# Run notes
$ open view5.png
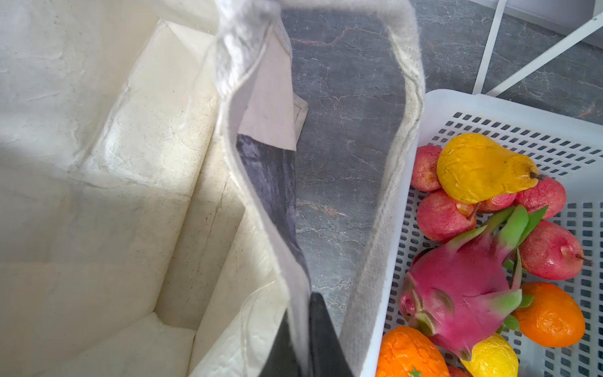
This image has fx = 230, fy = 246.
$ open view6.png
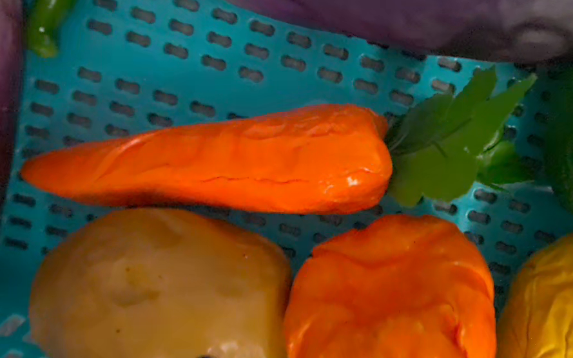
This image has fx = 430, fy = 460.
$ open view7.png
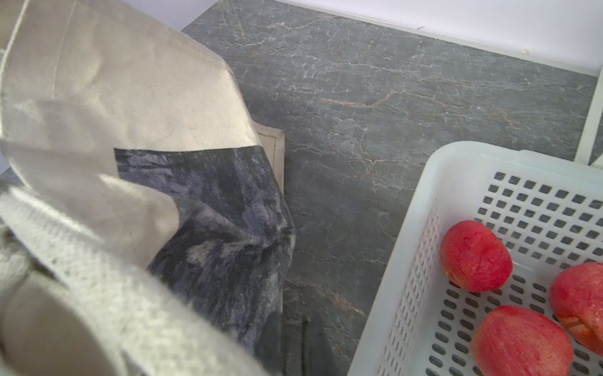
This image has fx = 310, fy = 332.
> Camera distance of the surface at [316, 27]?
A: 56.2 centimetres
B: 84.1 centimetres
A: 56.2 centimetres
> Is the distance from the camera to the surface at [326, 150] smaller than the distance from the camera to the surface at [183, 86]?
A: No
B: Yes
A: No
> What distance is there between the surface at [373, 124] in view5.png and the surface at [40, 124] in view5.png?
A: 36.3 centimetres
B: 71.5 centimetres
A: 36.3 centimetres
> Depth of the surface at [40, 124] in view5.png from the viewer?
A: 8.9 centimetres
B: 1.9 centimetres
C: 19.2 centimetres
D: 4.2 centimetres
C: 19.2 centimetres
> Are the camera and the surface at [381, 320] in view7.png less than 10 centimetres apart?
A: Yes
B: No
B: No
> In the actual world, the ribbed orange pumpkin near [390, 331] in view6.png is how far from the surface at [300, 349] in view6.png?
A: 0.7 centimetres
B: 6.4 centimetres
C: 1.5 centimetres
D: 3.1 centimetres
D: 3.1 centimetres
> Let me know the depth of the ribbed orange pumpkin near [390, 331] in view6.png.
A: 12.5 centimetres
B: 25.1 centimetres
A: 12.5 centimetres
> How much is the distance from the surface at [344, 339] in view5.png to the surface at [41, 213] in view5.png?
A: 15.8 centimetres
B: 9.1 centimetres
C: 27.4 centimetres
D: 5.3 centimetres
C: 27.4 centimetres
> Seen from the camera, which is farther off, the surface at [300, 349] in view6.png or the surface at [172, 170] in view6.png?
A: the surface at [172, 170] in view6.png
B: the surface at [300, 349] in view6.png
A: the surface at [172, 170] in view6.png
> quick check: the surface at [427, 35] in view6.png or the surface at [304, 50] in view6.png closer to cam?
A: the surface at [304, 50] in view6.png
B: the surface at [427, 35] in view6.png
B: the surface at [427, 35] in view6.png
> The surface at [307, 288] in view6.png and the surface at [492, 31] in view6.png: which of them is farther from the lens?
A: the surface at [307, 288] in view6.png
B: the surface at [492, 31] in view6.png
A: the surface at [307, 288] in view6.png
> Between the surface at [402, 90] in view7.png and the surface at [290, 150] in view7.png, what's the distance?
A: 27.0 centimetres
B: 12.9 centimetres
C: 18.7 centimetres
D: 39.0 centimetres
C: 18.7 centimetres
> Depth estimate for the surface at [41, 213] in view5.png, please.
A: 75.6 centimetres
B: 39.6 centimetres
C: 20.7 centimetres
C: 20.7 centimetres
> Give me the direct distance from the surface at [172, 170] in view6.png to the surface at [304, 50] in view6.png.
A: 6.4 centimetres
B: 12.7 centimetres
A: 6.4 centimetres
